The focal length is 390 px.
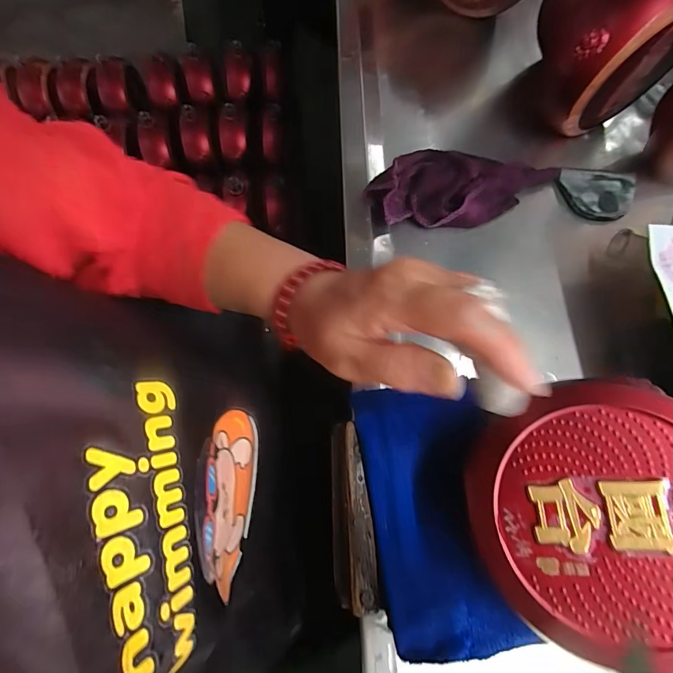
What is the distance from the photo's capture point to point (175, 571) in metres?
0.187

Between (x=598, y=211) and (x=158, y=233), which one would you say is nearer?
(x=158, y=233)

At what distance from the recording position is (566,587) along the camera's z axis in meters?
0.192

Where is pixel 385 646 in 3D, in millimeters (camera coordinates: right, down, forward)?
(34, 212, 268)

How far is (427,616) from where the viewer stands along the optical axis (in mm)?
233

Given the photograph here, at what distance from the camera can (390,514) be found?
25.3cm

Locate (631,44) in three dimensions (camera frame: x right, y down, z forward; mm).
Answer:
(234, -230, 311)

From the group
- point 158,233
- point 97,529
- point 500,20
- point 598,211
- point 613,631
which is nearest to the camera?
point 97,529

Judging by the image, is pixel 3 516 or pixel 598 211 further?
pixel 598 211

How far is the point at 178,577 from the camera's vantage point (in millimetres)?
187

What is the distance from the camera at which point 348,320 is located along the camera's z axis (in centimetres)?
19.3

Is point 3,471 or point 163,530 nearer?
point 3,471

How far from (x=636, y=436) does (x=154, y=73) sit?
101.2 centimetres

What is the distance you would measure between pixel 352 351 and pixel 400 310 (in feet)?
0.105

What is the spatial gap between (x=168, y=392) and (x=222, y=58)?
83.9cm

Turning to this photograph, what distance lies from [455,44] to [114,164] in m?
0.476

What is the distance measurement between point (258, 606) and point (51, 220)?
30.6 centimetres

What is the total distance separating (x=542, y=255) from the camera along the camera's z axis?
0.394m

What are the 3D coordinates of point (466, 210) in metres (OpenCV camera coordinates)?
(0.122, -0.118, 0.369)

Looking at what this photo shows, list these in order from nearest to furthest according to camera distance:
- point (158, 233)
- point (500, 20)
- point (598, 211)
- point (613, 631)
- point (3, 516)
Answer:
1. point (3, 516)
2. point (613, 631)
3. point (158, 233)
4. point (598, 211)
5. point (500, 20)

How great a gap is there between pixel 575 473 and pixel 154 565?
8.19 inches

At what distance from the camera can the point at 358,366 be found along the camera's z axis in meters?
0.193

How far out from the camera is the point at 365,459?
26.7 centimetres
